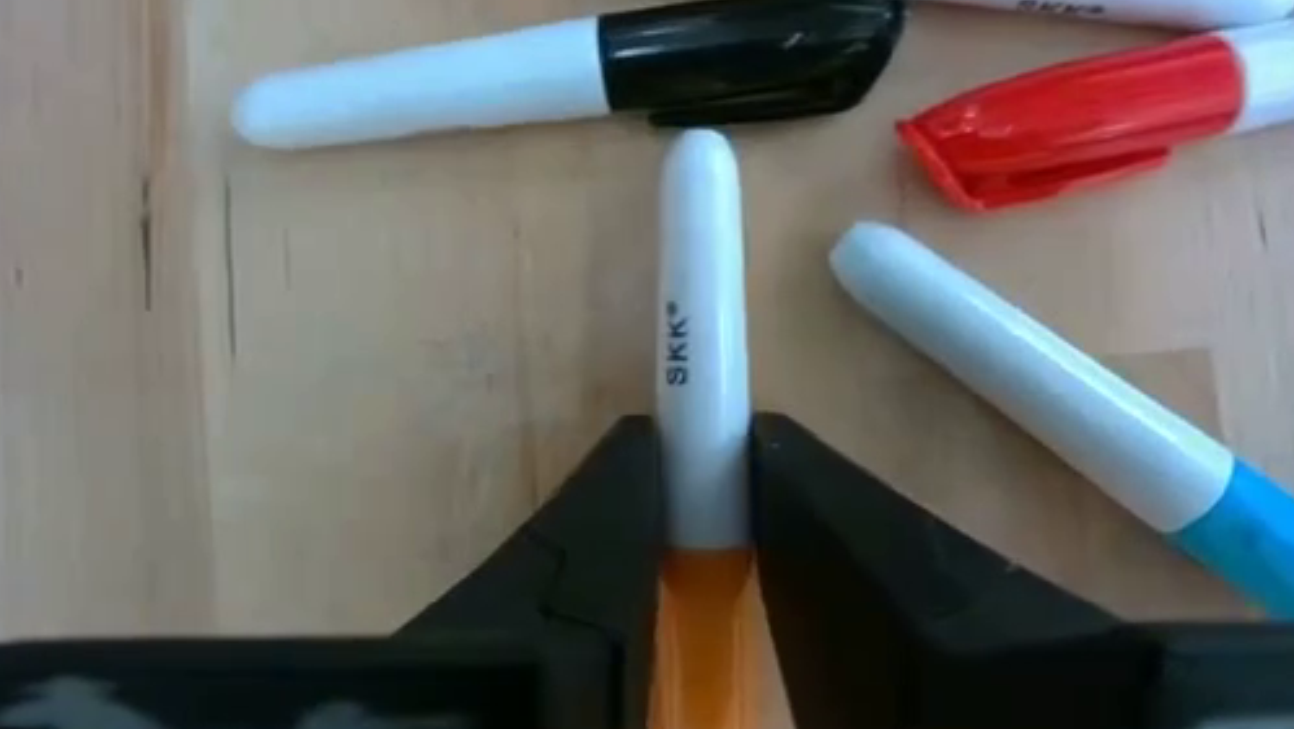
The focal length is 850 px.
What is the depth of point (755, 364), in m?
0.107
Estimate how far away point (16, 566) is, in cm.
11.5
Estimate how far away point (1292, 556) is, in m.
0.090
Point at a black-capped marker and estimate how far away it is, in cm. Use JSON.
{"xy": [589, 68], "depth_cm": 10.2}
